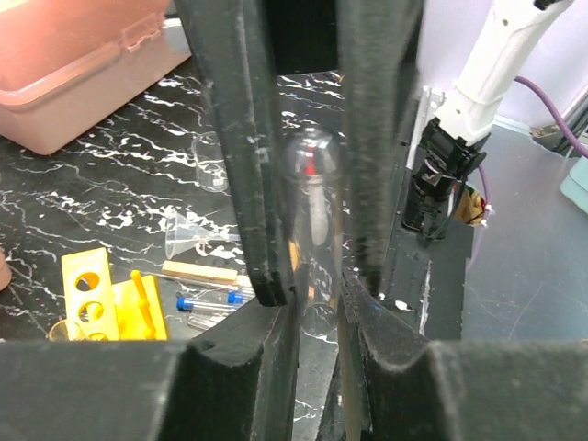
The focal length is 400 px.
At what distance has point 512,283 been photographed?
564 mm

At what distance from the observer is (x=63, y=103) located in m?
0.550

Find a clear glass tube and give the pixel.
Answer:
(313, 210)

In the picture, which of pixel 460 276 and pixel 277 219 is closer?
pixel 277 219

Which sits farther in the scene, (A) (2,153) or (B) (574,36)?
(B) (574,36)

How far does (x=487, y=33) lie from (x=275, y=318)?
17.59 inches

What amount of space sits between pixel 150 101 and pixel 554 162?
76.8 cm

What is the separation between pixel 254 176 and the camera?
0.234ft

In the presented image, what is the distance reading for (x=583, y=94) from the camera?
0.709 m

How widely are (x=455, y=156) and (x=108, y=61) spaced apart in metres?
0.501

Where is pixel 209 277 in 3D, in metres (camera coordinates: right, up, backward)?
(-0.103, -0.070, -0.495)

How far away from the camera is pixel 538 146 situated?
77.4 cm

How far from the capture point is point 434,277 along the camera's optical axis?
0.551 metres

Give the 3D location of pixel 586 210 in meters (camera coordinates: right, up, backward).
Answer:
(0.523, 0.017, -0.666)

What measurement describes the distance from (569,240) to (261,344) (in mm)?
727

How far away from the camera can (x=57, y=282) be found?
480mm

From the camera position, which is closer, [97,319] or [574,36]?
[97,319]

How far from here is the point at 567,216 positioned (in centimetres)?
66.5
